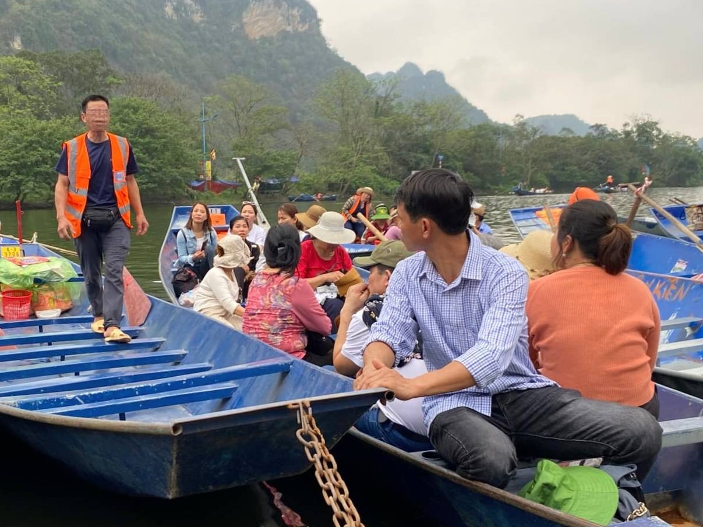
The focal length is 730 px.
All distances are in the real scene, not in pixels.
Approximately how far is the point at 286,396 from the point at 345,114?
172ft

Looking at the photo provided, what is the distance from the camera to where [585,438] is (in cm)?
269

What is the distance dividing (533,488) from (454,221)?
3.39 feet

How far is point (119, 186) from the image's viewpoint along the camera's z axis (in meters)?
4.82

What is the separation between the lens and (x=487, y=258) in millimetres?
2573

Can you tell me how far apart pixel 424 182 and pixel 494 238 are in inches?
123

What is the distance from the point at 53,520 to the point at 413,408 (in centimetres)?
184

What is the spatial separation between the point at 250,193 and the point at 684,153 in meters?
74.1

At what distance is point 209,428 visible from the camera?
106 inches

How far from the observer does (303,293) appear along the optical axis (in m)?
4.25

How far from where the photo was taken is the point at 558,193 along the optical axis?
6668cm

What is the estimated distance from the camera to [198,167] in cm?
4147

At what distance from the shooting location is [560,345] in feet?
9.54

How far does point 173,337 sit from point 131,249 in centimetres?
1204

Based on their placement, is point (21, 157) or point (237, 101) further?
point (237, 101)

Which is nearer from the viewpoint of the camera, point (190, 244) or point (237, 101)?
point (190, 244)

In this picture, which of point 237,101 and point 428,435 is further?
point 237,101

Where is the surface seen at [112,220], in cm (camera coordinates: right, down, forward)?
(-164, -29, 488)

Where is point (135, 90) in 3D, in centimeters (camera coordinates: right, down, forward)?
(-1492, -1196, 4918)

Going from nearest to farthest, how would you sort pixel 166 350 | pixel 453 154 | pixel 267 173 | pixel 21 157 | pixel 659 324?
pixel 659 324
pixel 166 350
pixel 21 157
pixel 267 173
pixel 453 154

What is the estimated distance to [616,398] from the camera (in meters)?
2.90

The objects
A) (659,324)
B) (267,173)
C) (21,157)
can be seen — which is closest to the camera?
(659,324)

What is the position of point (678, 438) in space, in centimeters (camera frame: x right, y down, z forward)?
(135, 73, 317)
